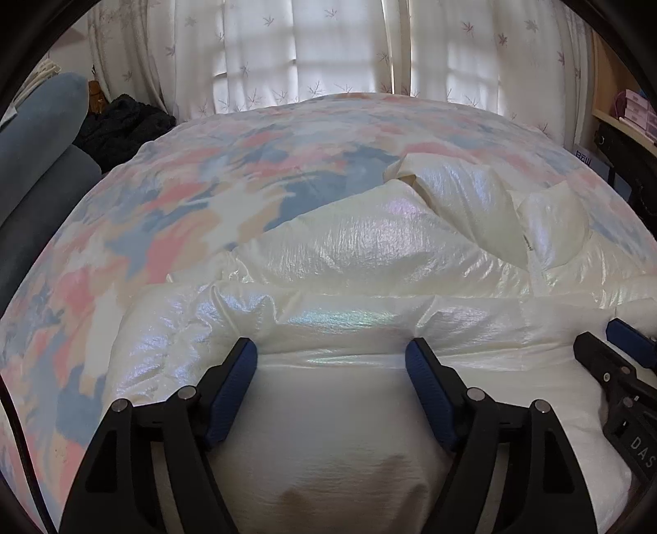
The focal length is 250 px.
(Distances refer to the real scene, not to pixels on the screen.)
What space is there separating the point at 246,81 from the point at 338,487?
48.24 inches

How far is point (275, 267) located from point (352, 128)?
0.401 meters

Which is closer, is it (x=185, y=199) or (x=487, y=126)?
(x=185, y=199)

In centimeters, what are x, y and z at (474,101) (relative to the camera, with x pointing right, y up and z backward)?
(63.7, 76.8, -75.0)

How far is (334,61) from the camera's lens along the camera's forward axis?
0.724 metres

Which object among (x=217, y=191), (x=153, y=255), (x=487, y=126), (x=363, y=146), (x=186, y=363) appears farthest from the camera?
(x=487, y=126)

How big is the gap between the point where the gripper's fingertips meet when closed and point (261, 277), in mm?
54

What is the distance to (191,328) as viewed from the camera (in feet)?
0.377

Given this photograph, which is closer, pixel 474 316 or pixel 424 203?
pixel 474 316

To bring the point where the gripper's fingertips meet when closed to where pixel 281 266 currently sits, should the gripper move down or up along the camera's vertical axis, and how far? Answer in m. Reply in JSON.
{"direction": "up", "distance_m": 0.042}

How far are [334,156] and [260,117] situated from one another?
475mm

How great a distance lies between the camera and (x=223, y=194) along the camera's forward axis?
29.1cm

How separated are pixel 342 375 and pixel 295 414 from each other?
0.028 metres

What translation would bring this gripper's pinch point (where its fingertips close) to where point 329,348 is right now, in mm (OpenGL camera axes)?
(1, 2, 16)

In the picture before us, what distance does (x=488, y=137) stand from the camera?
413mm

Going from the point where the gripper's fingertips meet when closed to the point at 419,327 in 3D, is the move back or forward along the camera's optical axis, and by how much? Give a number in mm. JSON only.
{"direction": "back", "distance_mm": 20}

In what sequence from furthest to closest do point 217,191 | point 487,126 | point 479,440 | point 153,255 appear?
point 487,126 > point 217,191 > point 153,255 > point 479,440

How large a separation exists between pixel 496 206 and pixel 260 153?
1.168ft

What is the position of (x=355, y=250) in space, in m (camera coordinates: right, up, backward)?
(0.016, 0.016, -0.142)

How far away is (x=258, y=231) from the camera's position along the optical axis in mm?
231

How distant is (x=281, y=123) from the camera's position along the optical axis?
0.499 metres

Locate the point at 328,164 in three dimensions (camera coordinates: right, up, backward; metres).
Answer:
(0.001, 0.149, -0.309)

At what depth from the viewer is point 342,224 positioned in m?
0.151

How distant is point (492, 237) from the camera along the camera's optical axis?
14.6 cm

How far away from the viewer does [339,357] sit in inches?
4.53

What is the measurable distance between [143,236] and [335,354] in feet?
0.966

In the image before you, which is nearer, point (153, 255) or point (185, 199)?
point (153, 255)
